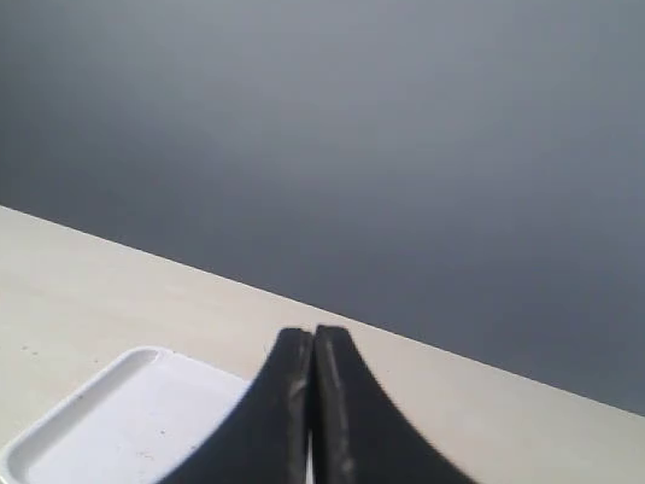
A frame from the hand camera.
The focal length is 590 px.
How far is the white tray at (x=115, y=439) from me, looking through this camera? It's about 0.429 m away.
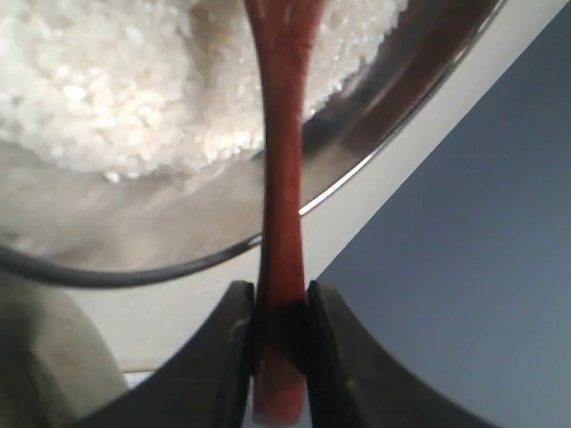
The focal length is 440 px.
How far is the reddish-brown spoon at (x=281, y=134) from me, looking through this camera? It's about 0.093 m away.
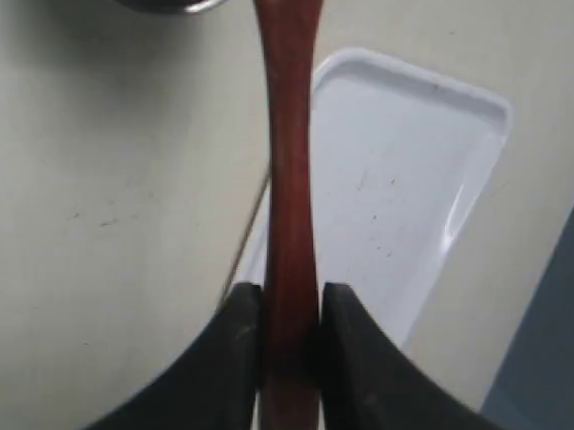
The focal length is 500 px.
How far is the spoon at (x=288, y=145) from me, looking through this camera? It's about 0.096 m away.
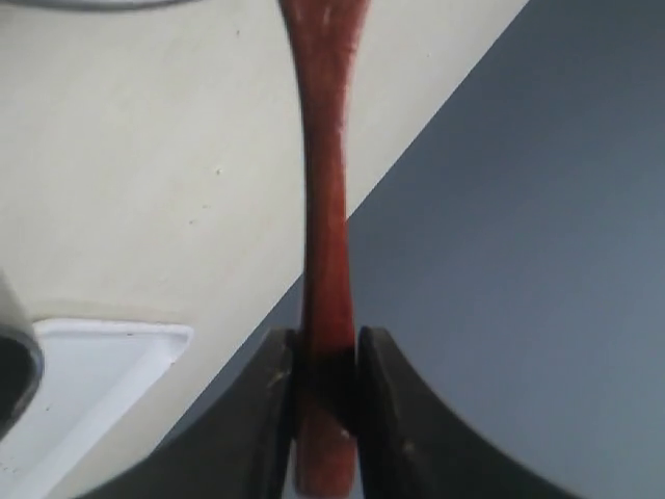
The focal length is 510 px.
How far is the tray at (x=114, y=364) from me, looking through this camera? It's about 0.325 m away.
